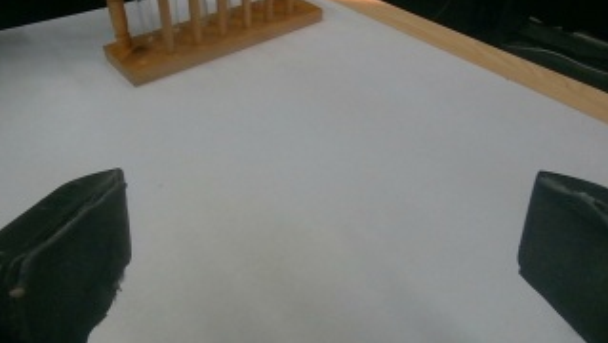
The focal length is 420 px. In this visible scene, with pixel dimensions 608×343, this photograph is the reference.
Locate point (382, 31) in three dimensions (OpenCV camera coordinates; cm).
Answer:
(9.0, -16.2, 48.0)

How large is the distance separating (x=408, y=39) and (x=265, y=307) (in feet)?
1.178

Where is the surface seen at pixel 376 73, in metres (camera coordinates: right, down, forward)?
(0.071, -0.097, 0.409)

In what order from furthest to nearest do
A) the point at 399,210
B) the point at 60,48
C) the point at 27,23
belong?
the point at 27,23
the point at 60,48
the point at 399,210

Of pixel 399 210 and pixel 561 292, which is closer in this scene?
pixel 561 292

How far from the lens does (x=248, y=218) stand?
26.7cm

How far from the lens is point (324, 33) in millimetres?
470

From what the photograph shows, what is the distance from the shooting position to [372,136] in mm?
336

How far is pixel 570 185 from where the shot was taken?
7.8cm

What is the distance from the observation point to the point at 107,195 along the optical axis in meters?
0.075

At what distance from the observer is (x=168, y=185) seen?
0.932 feet

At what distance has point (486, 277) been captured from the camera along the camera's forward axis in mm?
245

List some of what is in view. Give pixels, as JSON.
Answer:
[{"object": "rack", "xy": [202, 16]}]

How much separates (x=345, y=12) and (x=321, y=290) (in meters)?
0.394

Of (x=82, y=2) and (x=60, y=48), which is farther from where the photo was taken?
(x=82, y=2)

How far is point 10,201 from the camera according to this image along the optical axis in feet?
0.872

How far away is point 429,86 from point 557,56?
5.761ft

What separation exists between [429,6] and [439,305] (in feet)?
4.904
